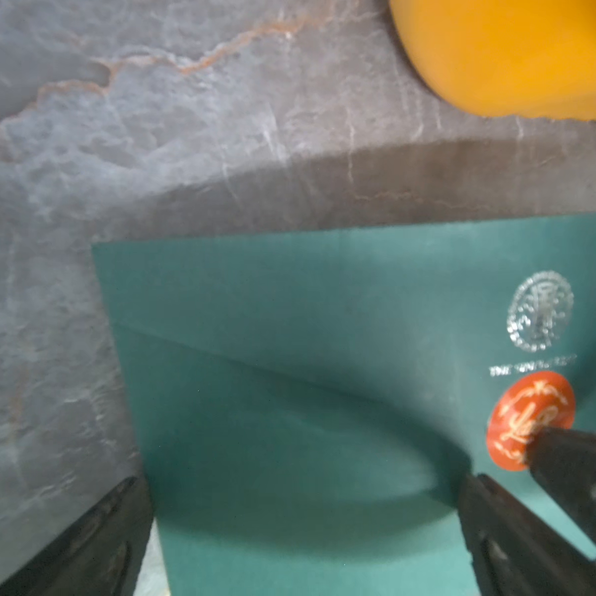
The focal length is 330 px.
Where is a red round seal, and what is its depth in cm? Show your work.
Position in the image: (527, 418)
Opposite edges: (490, 454), (567, 382)
Size in the image = sqrt((567 - 490)^2 + (454 - 382)^2) = 105 px
Real size ≈ 3.3 cm
Distance from the camera = focal length * real size / size in the image = 330 * 3.3 / 105 = 10.4 cm
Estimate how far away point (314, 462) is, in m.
0.09
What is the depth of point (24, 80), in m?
0.07
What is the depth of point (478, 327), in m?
0.09
